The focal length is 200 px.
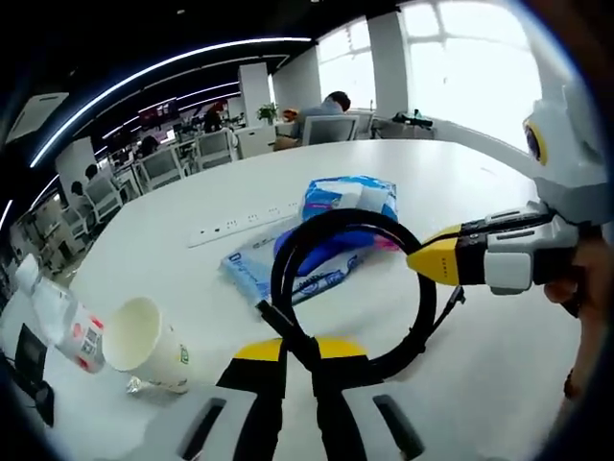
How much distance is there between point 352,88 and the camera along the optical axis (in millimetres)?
2940

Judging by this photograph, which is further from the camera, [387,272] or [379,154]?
[379,154]

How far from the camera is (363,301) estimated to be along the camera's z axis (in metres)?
0.214

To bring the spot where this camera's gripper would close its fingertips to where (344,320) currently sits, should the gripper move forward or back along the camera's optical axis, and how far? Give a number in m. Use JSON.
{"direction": "forward", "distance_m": 0.074}

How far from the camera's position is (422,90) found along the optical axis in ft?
5.599

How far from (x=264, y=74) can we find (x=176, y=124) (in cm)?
315.7

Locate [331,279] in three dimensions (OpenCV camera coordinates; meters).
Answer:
(0.031, 0.044, 0.234)

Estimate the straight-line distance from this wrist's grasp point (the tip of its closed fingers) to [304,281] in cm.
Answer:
10.5

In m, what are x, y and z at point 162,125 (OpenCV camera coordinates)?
(-2.367, -1.952, 2.340)

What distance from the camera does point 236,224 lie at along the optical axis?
37.3 cm

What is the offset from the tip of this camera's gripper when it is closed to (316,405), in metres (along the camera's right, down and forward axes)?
(0.012, 0.087, 0.006)

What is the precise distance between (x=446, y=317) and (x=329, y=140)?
4.746 feet

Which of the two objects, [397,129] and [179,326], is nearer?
[179,326]

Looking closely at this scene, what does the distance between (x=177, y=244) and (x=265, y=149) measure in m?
2.955

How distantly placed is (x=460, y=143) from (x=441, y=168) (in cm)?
166.1

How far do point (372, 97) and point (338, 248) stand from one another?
3548 mm

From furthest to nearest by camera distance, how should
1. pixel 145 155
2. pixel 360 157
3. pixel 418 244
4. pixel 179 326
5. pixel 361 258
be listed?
pixel 145 155, pixel 360 157, pixel 361 258, pixel 179 326, pixel 418 244

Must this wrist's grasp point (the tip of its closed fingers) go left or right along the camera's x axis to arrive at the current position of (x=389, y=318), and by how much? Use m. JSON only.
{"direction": "right", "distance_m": 0.093}

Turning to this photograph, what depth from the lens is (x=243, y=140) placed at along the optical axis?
105.56 inches

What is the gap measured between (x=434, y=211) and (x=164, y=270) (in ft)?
1.702

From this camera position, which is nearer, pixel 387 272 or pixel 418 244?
pixel 418 244

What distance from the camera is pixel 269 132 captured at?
9.139 ft

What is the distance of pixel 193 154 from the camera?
91.71 inches

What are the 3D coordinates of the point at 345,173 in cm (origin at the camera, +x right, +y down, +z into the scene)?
(11.7, -19.6, 54.6)

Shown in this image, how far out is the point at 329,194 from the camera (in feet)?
0.821

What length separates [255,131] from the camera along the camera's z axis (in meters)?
2.699

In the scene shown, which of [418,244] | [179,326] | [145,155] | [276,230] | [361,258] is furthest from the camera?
[145,155]
